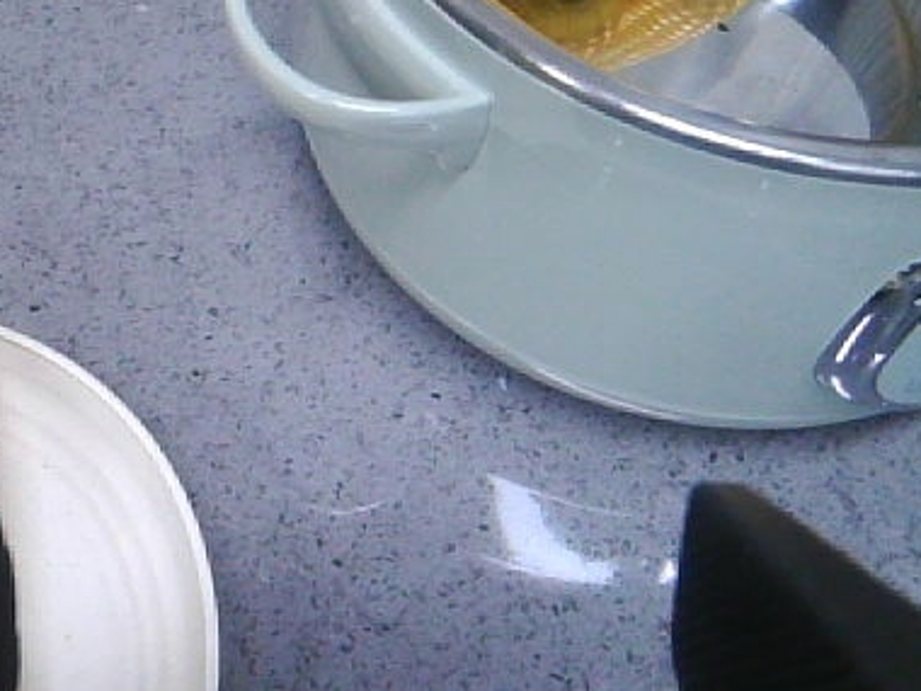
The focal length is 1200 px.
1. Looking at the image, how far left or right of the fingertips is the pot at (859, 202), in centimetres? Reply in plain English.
The off-center distance of the pot at (859, 202) from the gripper centerline is 10.4 centimetres to the right.
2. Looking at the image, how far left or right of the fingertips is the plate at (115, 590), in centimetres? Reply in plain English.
The off-center distance of the plate at (115, 590) from the gripper centerline is 5.6 centimetres to the left.
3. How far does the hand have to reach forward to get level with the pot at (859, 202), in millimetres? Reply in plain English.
The forward distance from the fingertips along the approach axis to the pot at (859, 202) is 126 millimetres.
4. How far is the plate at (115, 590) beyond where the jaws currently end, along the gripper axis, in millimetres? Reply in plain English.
For the fingertips to be even with the plate at (115, 590), the arm must advance 156 millimetres.
